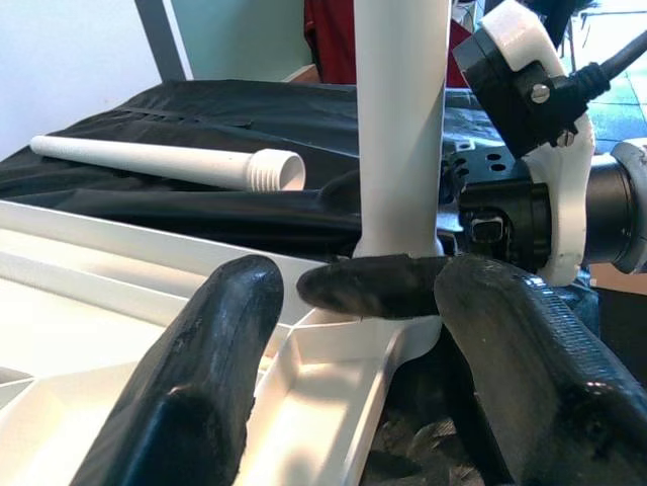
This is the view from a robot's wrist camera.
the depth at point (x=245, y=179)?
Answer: 32.7 cm.
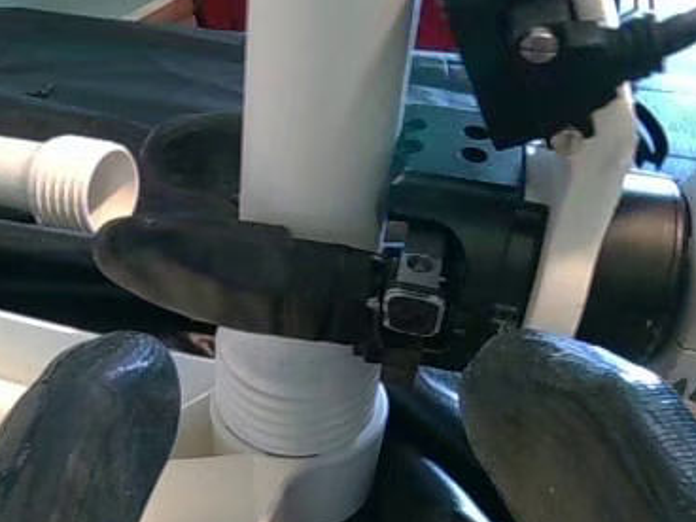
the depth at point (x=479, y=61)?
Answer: 14.5 cm.
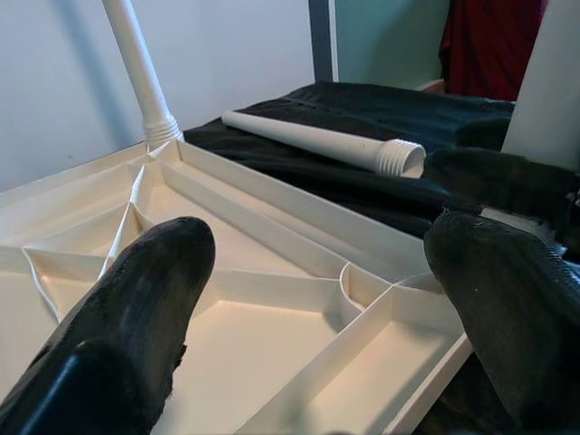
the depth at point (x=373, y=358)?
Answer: 19.9 cm.
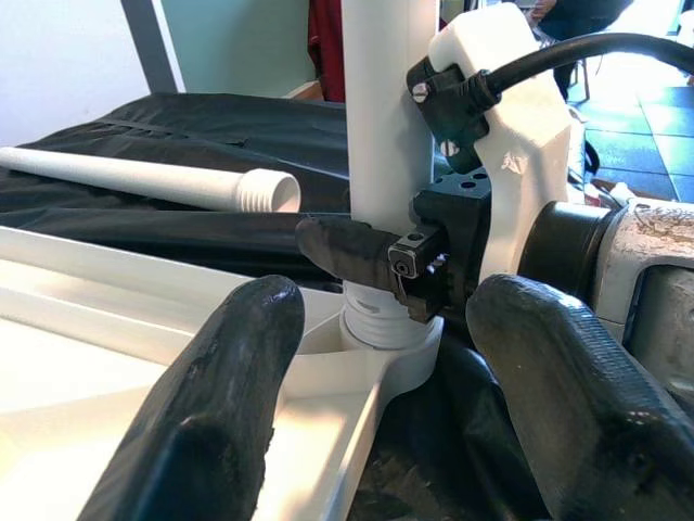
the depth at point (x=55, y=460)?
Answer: 18.7 cm.
